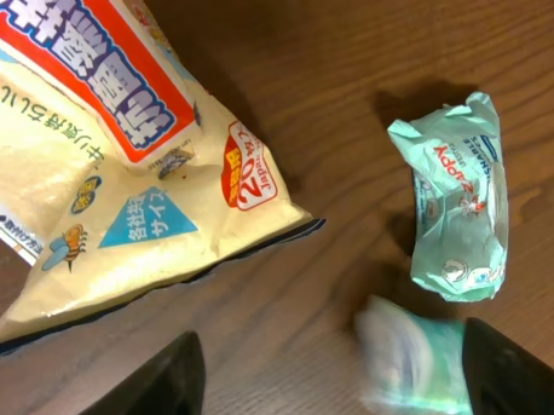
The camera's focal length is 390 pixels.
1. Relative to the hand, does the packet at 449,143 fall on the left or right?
Right.
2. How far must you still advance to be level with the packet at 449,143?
5.3 inches.
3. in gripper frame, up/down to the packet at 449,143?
0.8 inches up.
